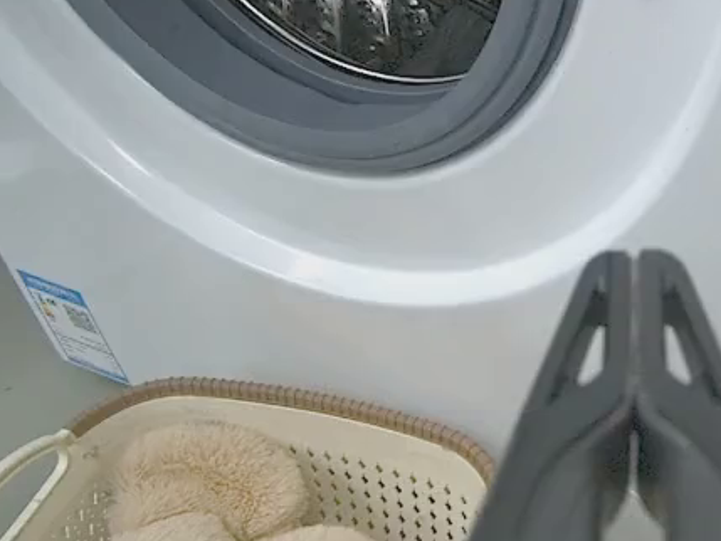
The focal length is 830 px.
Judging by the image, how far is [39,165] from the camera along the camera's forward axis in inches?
24.53

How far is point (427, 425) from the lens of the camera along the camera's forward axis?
54.7 cm

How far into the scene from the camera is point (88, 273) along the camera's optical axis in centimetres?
68.7

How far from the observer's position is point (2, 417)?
838 mm

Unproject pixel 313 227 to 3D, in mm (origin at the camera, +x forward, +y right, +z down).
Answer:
(532, -27, -27)

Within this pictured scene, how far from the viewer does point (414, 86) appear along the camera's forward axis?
1.671ft

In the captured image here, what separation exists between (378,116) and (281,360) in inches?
8.46

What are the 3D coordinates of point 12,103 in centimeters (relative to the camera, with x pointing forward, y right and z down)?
(58.9, -21.0, -10.6)

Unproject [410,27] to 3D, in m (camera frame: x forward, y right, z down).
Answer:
(0.499, 0.028, -0.146)

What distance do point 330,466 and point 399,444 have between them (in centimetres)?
6.8

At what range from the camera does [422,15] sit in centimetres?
48.8

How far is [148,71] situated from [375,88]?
0.419ft

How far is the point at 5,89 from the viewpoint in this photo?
582 mm

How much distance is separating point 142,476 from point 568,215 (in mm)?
348

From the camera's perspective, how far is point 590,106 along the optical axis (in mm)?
361

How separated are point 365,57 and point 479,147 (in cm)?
14.7

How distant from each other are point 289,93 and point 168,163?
98 millimetres

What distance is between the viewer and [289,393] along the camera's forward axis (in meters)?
0.580
